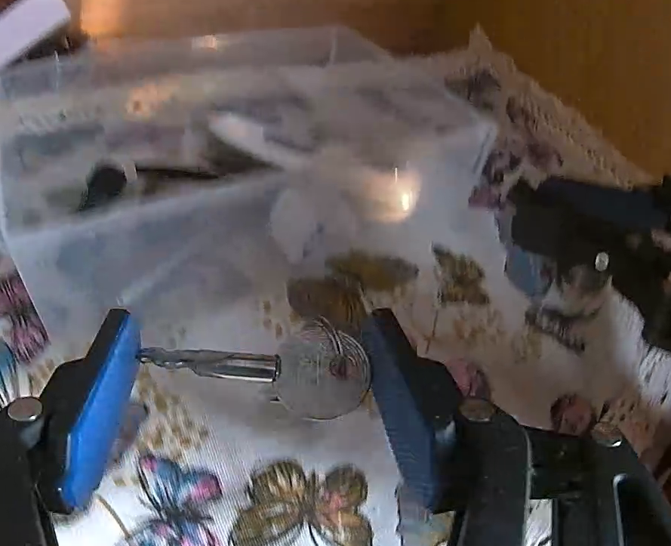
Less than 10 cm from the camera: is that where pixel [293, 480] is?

no

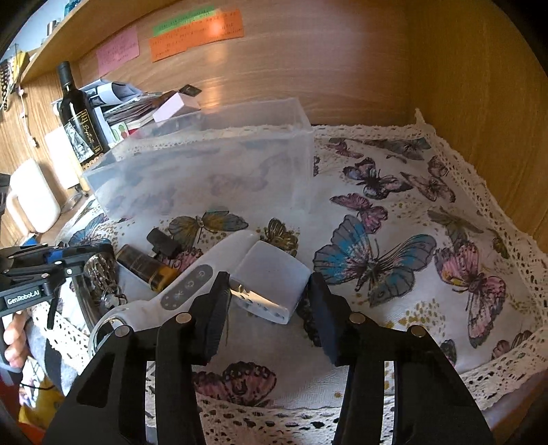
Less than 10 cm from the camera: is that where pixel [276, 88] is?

no

